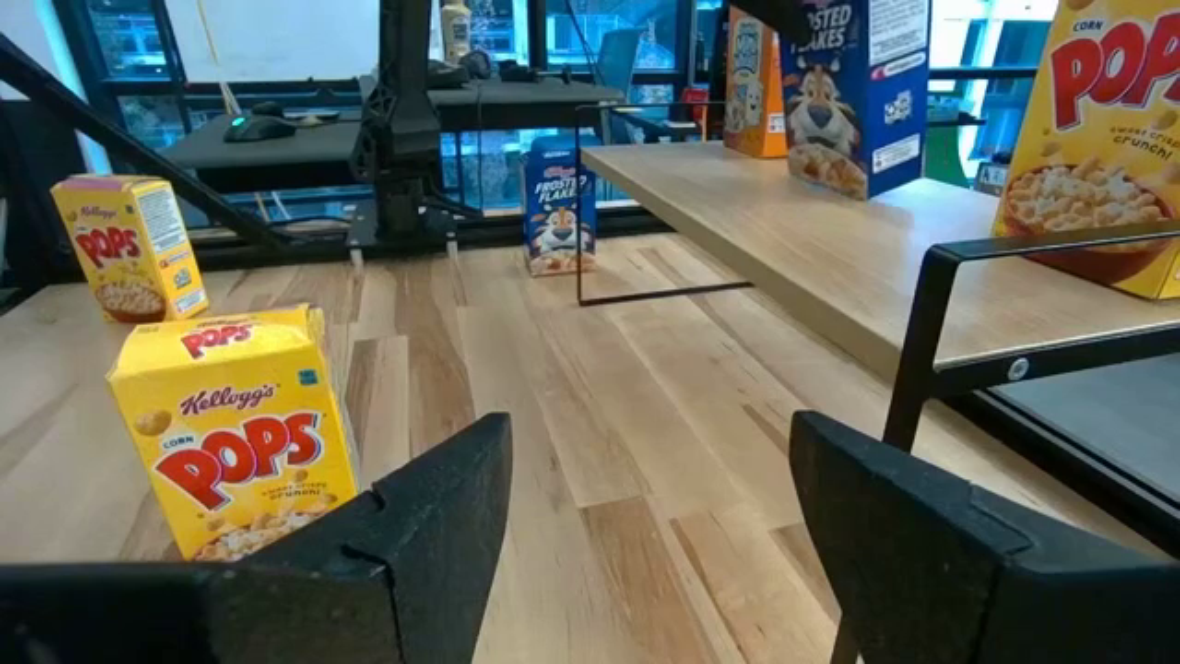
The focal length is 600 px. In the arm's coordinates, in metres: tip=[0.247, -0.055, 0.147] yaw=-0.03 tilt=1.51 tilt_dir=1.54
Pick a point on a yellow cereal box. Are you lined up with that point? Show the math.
Yellow cereal box: at (218, 379)
Spot straight below the gripper: below the picture
Error right in the picture ≈ -0.158 m
Error up in the picture ≈ 0.110 m
Picture right, in the arm's axes = (cos(yaw), sin(yaw)) = (cos(-0.03), sin(-0.03)) = (1.000, -0.030)
Picture up, in the arm's axes = (-sin(yaw), cos(yaw)) = (0.030, 1.000)
Move = error right × picture right + error up × picture up = -0.158 × (1.000, -0.030) + 0.110 × (0.030, 1.000) = (-0.155, 0.115) m
New position = tip + move = (0.247, -0.055) + (-0.155, 0.115) = (0.092, 0.060) m
Length of the move = √((-0.155)² + 0.115²) = 0.193 m
Lined up (within 0.02 m)? 0.193 ≥ 0.02, so no
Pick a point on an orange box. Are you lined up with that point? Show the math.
Orange box: at (756, 122)
Spot straight below the gripper: below the picture
Error right in the picture ≈ 0.109 m
Error up in the picture ≈ 0.394 m
Picture right, in the arm's axes = (cos(yaw), sin(yaw)) = (cos(-0.03), sin(-0.03)) = (1.000, -0.030)
Picture up, in the arm's axes = (-sin(yaw), cos(yaw)) = (0.030, 1.000)
Move = error right × picture right + error up × picture up = 0.109 × (1.000, -0.030) + 0.394 × (0.030, 1.000) = (0.121, 0.391) m
New position = tip + move = (0.247, -0.055) + (0.121, 0.391) = (0.368, 0.336) m
Length of the move = √(0.121² + 0.391²) = 0.409 m
Lined up (within 0.02 m)? 0.409 ≥ 0.02, so no
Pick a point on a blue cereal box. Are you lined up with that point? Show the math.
Blue cereal box: at (858, 71)
Spot straight below the gripper: below the picture
Error right in the picture ≈ 0.127 m
Error up in the picture ≈ 0.259 m
Picture right, in the arm's axes = (cos(yaw), sin(yaw)) = (cos(-0.03), sin(-0.03)) = (1.000, -0.030)
Picture up, in the arm's axes = (-sin(yaw), cos(yaw)) = (0.030, 1.000)
Move = error right × picture right + error up × picture up = 0.127 × (1.000, -0.030) + 0.259 × (0.030, 1.000) = (0.135, 0.255) m
New position = tip + move = (0.247, -0.055) + (0.135, 0.255) = (0.382, 0.200) m
Length of the move = √(0.135² + 0.255²) = 0.289 m
Lined up (within 0.02 m)? 0.289 ≥ 0.02, so no
